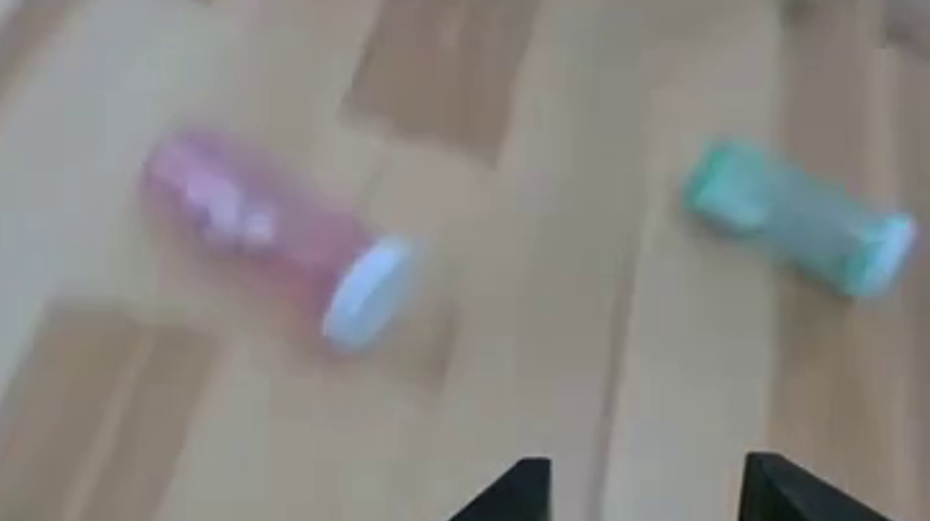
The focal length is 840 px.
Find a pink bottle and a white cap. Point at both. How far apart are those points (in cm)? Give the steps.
Pink bottle: at (240, 204), depth ≈ 19.7 cm
White cap: at (371, 293), depth ≈ 19.4 cm
Offset across the image ≈ 3.9 cm
Depth offset = 19.7 - 19.4 = 0.3 cm
Distance = √(offset across the image² + depth offset²) = √(3.9² + 0.3²) = 3.9 cm
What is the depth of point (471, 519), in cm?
8.4
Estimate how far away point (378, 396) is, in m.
0.194
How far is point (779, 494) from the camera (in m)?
0.091
